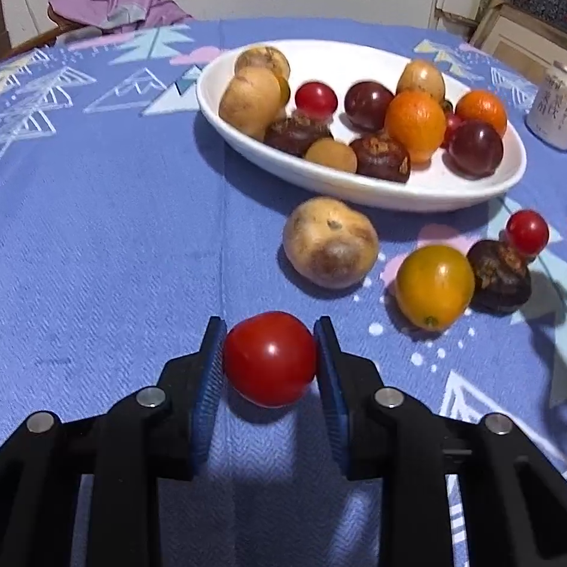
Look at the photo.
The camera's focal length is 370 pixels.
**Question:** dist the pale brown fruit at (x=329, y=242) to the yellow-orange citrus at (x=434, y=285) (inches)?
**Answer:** 1.9 in

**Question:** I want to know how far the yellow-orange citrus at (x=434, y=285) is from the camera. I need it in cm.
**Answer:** 14.0 cm

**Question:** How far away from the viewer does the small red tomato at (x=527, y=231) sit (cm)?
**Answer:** 18.0 cm

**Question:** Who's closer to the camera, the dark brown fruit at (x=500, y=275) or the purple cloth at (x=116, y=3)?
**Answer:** the dark brown fruit

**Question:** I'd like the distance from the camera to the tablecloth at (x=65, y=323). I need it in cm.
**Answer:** 14.9 cm

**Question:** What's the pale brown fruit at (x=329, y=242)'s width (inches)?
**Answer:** 1.7 in

